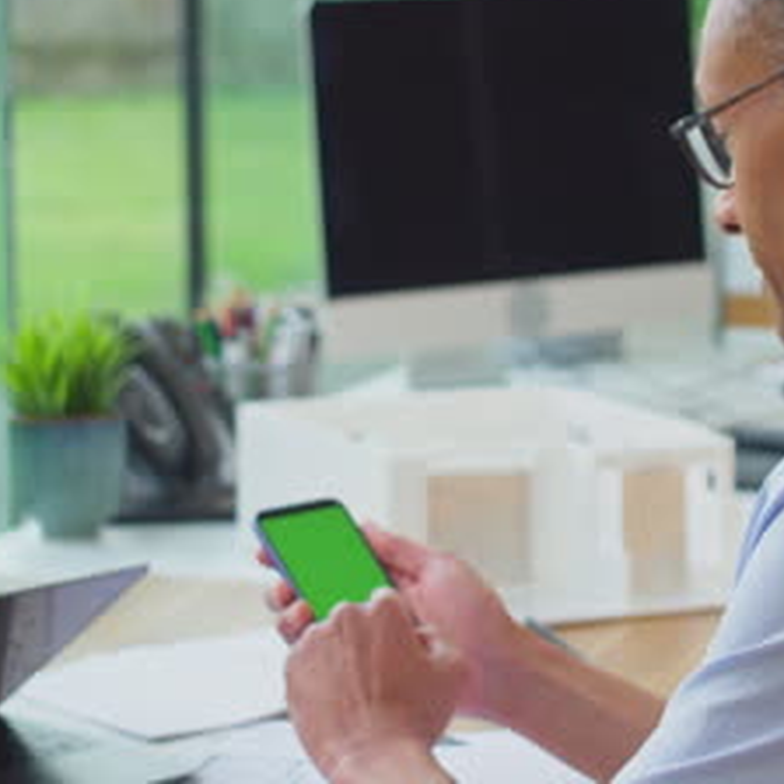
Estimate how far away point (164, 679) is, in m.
1.752
